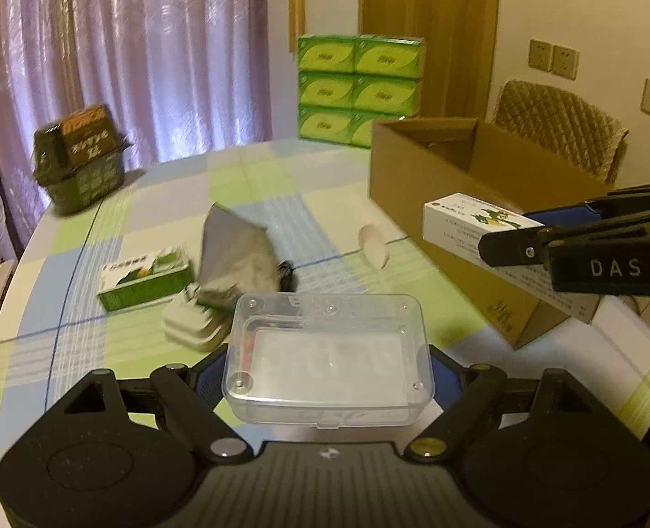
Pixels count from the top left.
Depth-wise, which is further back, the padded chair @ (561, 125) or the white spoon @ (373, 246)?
padded chair
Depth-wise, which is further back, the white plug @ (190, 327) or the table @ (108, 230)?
table
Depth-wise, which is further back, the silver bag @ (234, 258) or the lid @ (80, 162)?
lid
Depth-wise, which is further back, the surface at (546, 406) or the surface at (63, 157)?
surface at (63, 157)
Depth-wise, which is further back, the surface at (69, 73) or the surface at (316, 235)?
surface at (69, 73)
